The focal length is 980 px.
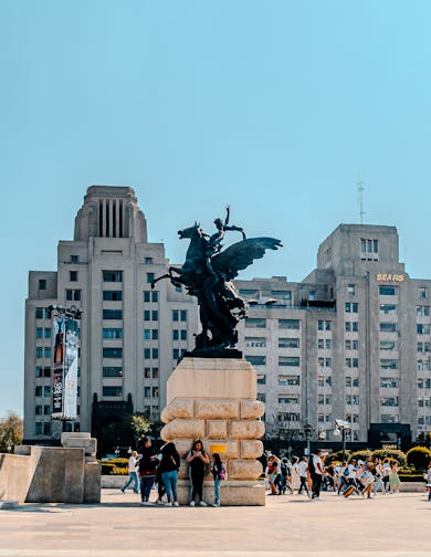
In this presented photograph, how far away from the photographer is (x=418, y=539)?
12.4 meters

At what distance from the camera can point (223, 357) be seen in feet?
73.1

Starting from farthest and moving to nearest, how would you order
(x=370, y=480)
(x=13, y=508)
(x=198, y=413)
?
(x=370, y=480) > (x=198, y=413) > (x=13, y=508)

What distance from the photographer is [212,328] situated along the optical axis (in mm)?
22798

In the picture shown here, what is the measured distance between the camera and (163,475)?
66.4 feet

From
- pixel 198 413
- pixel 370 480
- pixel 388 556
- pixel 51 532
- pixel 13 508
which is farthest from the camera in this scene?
pixel 370 480

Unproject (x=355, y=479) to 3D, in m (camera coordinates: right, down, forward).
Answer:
(4.66, 6.68, 32.63)

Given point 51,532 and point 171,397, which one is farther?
point 171,397

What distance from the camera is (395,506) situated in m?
24.9

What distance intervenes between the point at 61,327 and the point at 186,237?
24.2 m

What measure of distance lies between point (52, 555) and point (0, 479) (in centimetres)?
884

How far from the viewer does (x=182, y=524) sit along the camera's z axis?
14.6 meters

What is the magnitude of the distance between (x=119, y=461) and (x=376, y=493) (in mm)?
18651

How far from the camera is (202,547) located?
35.5 feet

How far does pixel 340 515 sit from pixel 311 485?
38.7 feet

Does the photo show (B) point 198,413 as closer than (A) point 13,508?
No

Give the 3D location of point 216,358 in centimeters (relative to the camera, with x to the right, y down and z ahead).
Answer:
(1, 181, 2215)

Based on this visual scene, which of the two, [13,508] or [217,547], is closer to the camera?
[217,547]

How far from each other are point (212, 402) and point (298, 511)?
297cm

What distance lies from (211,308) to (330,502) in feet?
26.2

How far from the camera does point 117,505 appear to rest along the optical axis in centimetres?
2082

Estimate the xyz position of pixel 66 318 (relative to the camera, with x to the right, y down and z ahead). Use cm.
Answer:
(-715, 194, 4724)

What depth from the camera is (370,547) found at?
1109 cm
